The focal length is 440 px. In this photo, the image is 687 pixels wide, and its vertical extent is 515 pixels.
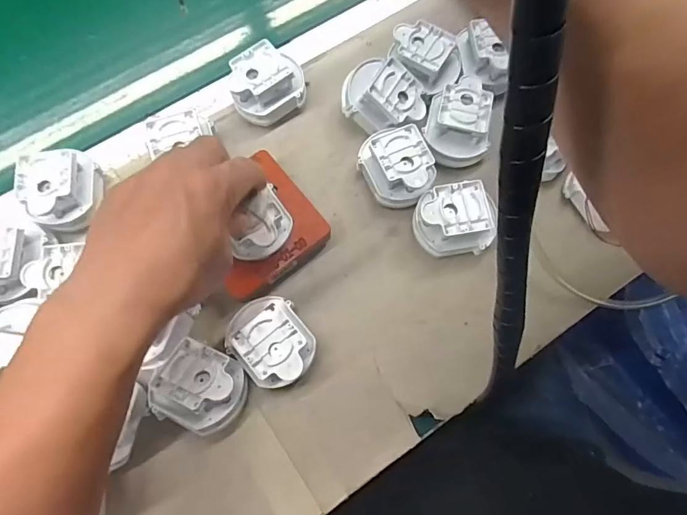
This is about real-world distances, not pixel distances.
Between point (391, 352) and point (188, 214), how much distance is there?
21.4 cm

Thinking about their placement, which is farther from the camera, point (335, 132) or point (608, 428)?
point (608, 428)

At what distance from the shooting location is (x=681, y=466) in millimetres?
773

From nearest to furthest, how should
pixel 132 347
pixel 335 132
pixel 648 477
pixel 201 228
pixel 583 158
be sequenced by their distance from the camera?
pixel 583 158
pixel 132 347
pixel 201 228
pixel 335 132
pixel 648 477

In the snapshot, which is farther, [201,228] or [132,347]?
[201,228]

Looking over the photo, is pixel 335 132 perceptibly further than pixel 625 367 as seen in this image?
No

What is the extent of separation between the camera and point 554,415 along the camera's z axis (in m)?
0.49

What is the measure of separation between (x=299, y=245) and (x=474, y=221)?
0.15 m

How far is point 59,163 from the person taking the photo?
36.7cm

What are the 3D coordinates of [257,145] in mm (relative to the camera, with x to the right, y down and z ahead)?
(-84, -110, 436)

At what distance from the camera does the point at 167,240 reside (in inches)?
9.30

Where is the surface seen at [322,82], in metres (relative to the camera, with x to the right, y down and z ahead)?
(-0.022, -0.178, 0.450)

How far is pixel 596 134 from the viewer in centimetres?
17.8

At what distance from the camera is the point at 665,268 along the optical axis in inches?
9.36

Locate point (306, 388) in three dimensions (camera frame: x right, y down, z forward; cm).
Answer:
(-3.1, 10.9, 36.9)

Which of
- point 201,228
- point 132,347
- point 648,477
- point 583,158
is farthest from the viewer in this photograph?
point 648,477

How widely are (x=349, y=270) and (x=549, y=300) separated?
6.79 inches

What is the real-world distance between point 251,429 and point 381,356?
0.12 metres

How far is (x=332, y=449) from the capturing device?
14.06 inches

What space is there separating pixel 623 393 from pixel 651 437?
8.6cm

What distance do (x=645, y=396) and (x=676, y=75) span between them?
0.83 meters

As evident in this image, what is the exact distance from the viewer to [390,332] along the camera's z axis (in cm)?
38.6

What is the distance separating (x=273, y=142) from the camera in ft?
1.44
